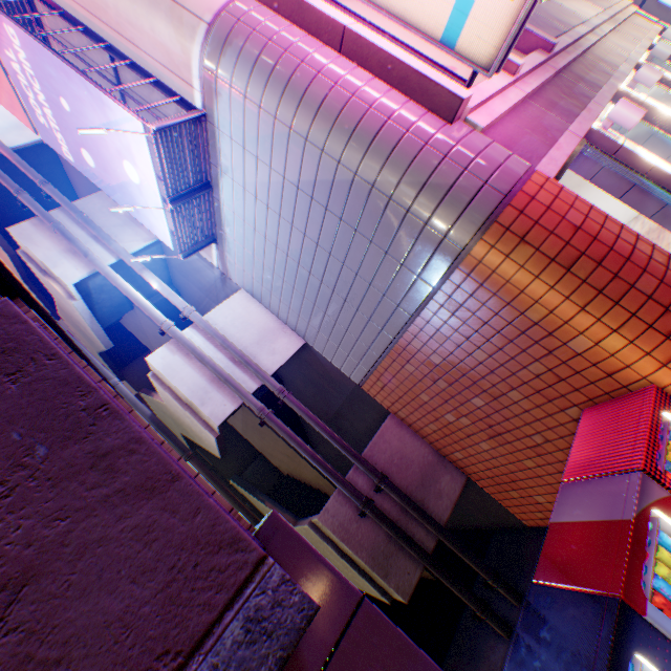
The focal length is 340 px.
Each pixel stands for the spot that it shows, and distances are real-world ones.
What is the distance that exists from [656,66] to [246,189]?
13172 millimetres

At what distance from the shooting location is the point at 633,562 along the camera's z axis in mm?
2562

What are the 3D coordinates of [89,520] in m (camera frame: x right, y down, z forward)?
(-0.57, 0.43, 0.78)

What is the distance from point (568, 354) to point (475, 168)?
246 centimetres

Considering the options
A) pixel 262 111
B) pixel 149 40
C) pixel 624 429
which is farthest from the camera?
pixel 149 40

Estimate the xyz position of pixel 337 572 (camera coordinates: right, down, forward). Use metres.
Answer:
(0.01, 1.15, 1.62)

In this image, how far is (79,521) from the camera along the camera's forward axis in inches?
30.6

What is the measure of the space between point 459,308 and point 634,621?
3.27m

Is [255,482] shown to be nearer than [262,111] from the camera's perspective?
No

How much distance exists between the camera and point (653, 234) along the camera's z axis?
1170 cm

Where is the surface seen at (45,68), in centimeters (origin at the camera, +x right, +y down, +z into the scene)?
(-481, -443, 557)

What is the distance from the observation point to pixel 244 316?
7875mm

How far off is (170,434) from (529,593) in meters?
7.25

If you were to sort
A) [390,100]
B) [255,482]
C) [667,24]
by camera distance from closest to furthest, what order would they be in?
[390,100] < [255,482] < [667,24]

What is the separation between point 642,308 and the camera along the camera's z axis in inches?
138

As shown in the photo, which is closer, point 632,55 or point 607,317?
point 607,317

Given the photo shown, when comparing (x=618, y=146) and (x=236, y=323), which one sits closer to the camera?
(x=618, y=146)

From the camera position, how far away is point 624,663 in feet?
7.27

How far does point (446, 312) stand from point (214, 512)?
440 centimetres

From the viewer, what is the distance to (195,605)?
0.75 meters

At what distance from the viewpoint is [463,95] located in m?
3.87

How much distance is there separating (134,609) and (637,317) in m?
4.62

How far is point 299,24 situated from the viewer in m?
4.42
